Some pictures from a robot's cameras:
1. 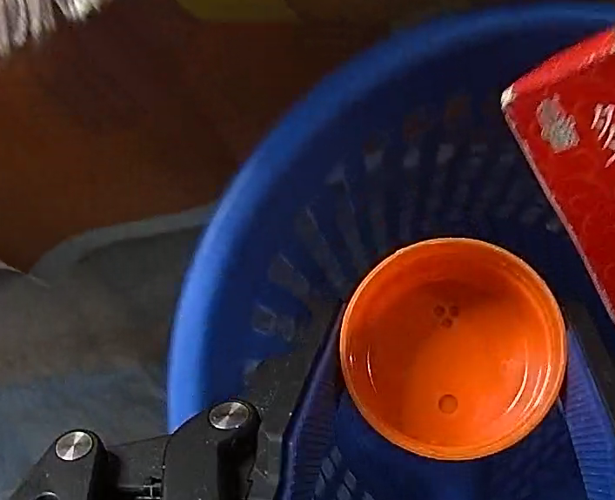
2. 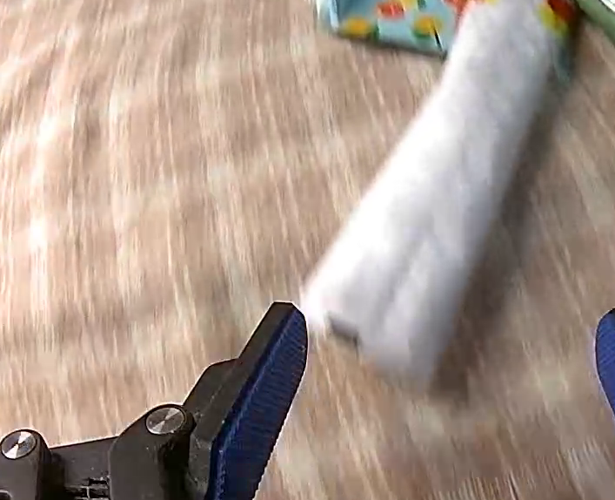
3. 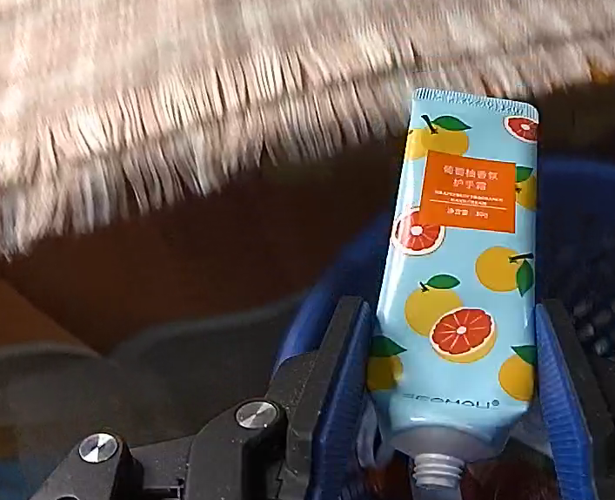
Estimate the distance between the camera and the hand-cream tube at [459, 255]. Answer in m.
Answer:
0.122m
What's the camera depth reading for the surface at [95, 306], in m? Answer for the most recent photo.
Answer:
0.278m
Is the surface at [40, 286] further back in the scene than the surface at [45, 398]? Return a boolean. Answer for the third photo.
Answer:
false
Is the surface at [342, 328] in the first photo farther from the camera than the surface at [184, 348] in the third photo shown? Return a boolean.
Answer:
false
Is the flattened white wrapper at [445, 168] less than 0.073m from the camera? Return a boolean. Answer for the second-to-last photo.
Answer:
false
